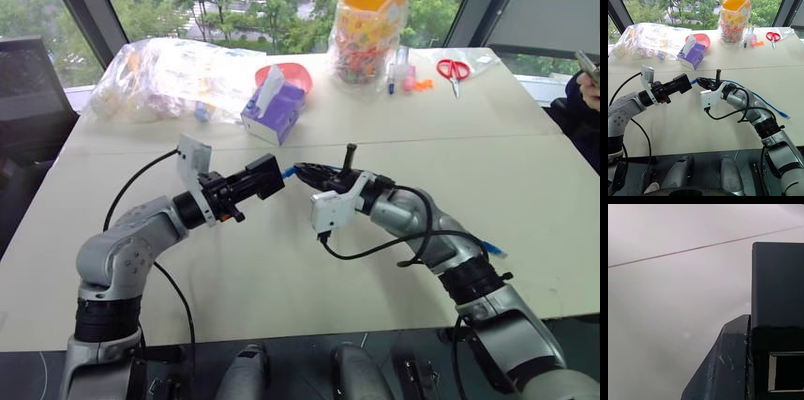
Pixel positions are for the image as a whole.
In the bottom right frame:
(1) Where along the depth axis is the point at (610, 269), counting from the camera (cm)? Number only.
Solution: 26.6
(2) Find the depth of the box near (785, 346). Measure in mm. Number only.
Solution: 70
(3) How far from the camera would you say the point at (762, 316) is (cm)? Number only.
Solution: 7.3
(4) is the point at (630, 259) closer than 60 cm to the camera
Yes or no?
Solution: yes
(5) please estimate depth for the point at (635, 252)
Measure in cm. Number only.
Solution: 29.8
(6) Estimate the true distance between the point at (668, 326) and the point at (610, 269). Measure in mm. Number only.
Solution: 73
